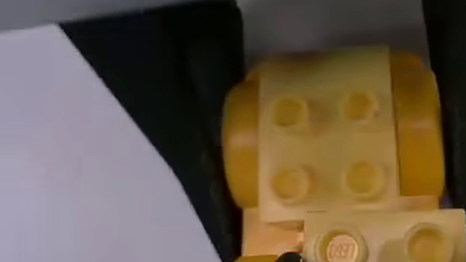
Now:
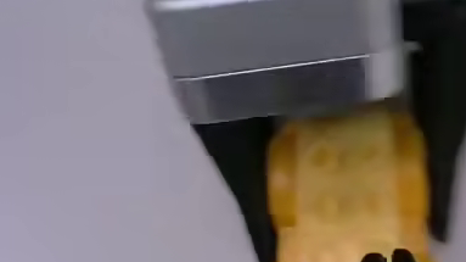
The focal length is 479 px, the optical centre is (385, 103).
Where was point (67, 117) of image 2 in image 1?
out of view
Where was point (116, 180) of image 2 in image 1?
[24, 167]
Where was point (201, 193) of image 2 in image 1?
[124, 190]
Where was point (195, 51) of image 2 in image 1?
moved
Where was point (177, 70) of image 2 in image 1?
moved
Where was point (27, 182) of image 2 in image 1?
out of view
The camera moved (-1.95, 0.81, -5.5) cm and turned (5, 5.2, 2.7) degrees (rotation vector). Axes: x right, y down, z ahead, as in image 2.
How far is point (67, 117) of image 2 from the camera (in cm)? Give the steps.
Same point in image 1: out of view, so can't triangulate
Depth by eye: about 20.8 cm
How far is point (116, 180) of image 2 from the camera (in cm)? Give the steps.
Same point in image 1: (24, 167)
Lens distortion: too large to triangulate
Depth by eye: about 19.7 cm
